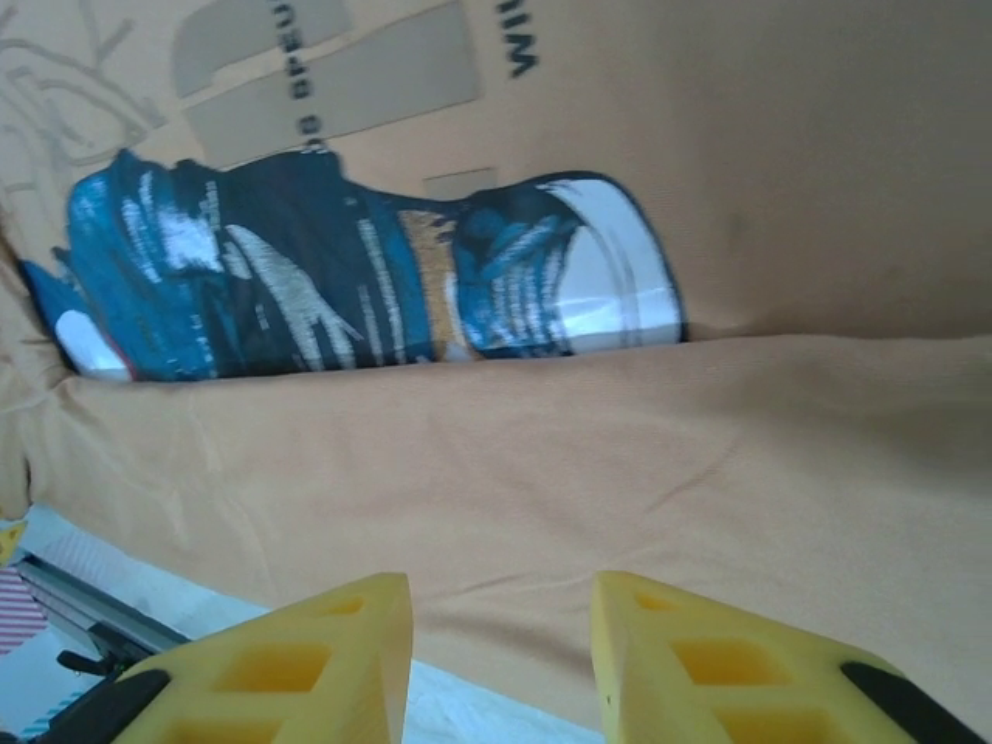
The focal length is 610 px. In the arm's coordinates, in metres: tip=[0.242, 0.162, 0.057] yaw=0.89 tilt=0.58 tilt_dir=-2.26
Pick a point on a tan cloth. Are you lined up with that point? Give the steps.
Tan cloth: pixel (797, 479)
Going straight down, the gripper lands at: (628, 447)
Error right in the image ≈ 0.033 m
Error up in the image ≈ 0.005 m, after correcting for the viewing angle (in raw pixels, the point is below the landing spot)
Image right, in the arm's axes = (cos(yaw), sin(yaw)) = (cos(0.89), sin(0.89)) = (0.629, 0.777)
Image up, in the arm's axes = (-sin(yaw), cos(yaw)) = (-0.777, 0.629)
Move = error right × image right + error up × image up = 0.033 × (0.629, 0.777) + 0.005 × (-0.777, 0.629) = (0.017, 0.029) m
Target = tip + move = (0.242, 0.162) + (0.017, 0.029) = (0.259, 0.191) m
Distance to move = √(0.017² + 0.029²) = 0.034 m
Lined up (within 0.02 m)? 0.034 ≥ 0.02, so no
